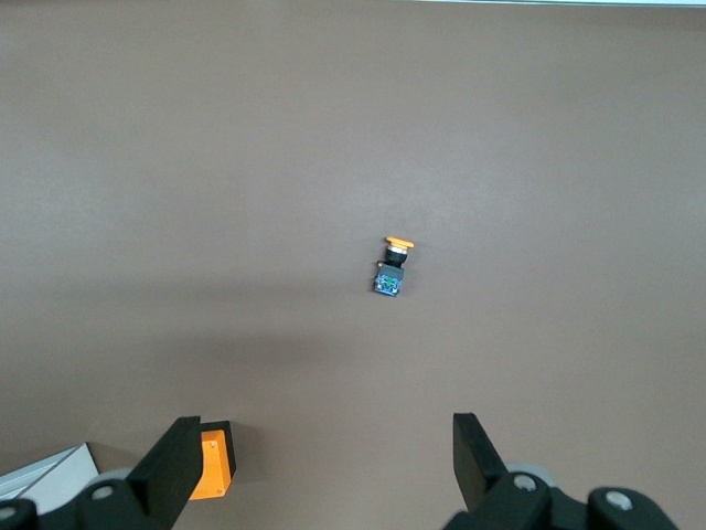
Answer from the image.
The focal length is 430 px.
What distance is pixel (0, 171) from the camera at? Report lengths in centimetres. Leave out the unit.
58.5
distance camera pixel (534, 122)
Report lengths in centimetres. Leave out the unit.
59.0
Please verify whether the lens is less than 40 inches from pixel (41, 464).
yes
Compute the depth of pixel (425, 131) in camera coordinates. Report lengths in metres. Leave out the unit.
0.589
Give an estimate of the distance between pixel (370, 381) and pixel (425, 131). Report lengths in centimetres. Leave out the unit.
36.1
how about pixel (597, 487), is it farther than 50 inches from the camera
no
